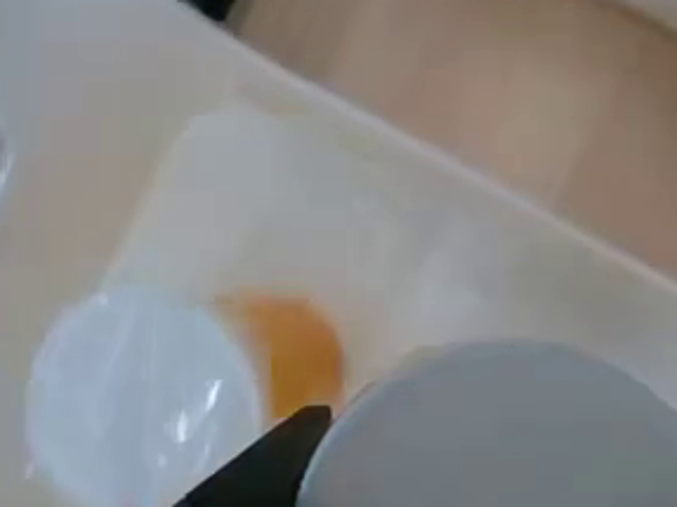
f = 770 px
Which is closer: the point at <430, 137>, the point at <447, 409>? point at <447, 409>
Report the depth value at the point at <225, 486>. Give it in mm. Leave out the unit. 79
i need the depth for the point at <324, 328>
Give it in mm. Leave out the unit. 188
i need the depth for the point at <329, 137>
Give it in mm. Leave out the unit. 195
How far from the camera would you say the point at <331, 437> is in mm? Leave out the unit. 77
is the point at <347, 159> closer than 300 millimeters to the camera Yep.
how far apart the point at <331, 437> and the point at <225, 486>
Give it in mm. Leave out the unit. 12
